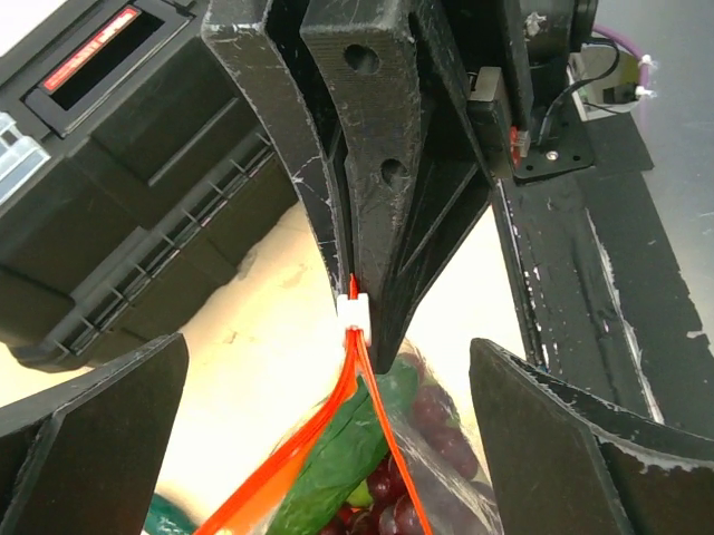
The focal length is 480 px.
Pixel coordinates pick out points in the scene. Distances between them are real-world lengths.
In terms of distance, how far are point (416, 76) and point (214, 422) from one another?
1.273 feet

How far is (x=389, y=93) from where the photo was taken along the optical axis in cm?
10.4

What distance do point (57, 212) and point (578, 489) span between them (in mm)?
343

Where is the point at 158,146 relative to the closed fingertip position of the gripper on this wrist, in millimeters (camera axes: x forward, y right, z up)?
(194, -132, 112)

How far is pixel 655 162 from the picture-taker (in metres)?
0.41

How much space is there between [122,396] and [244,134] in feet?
1.03

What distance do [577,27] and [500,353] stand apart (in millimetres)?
338

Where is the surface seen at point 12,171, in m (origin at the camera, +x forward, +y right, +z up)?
(0.310, -0.226, 0.063)

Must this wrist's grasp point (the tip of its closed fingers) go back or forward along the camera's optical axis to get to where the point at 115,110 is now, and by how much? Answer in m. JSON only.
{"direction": "forward", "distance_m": 0.165}

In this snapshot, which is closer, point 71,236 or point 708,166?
point 71,236

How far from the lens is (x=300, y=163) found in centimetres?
13.6

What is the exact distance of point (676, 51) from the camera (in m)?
0.45

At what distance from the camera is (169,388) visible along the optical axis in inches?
5.16

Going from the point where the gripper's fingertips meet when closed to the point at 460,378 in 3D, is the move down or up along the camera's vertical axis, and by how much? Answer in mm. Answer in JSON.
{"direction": "down", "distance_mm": 63}

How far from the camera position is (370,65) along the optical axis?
3.99 inches

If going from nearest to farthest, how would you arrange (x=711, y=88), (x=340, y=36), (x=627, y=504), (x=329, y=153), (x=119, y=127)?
(x=627, y=504) < (x=340, y=36) < (x=329, y=153) < (x=119, y=127) < (x=711, y=88)

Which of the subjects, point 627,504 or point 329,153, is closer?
point 627,504

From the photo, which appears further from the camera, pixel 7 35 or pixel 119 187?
pixel 7 35

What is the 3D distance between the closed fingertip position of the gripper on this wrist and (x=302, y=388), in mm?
279

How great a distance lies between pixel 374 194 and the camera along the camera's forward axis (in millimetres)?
128

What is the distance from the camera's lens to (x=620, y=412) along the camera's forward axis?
92 millimetres

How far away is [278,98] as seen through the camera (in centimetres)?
12.1

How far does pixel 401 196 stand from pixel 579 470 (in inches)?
2.94

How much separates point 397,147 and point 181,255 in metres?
0.30

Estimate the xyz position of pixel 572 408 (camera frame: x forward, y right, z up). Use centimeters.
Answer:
(9.1, 4.1, -2.7)

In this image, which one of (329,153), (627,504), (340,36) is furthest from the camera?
(329,153)

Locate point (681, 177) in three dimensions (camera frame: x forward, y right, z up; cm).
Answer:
(39.8, 26.7, 7.4)
